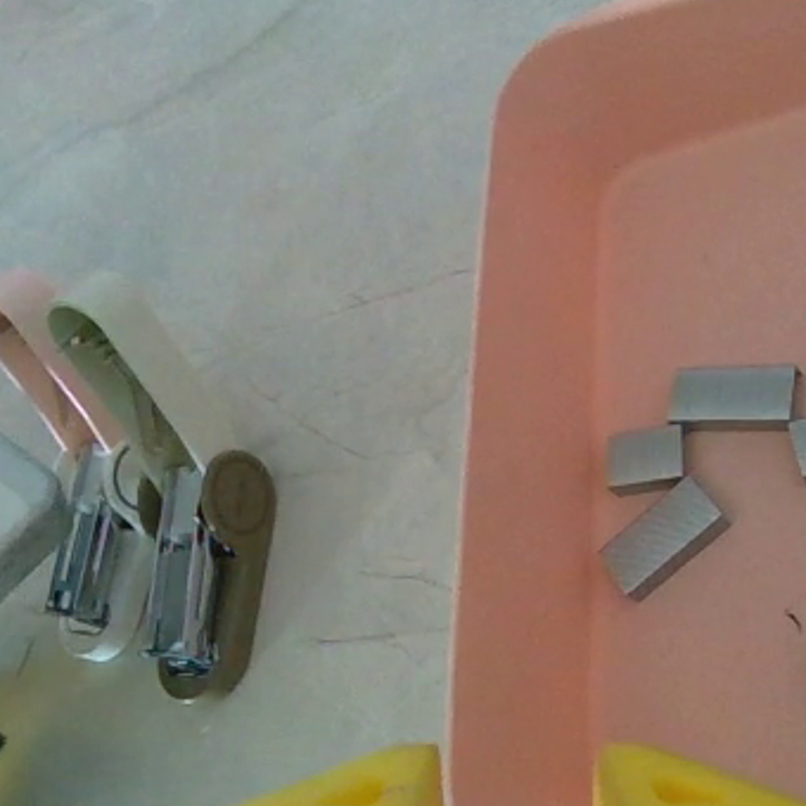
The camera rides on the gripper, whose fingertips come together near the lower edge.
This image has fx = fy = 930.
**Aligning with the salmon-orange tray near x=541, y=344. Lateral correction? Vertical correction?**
Right 0.007 meters and up 0.002 meters.

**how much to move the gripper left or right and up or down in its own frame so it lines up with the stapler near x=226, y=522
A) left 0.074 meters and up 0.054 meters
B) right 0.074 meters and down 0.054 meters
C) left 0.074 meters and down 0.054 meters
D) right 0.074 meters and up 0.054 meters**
C

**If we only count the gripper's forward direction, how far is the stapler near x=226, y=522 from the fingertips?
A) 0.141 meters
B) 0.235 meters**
A

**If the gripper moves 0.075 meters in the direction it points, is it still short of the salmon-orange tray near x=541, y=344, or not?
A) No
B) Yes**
B

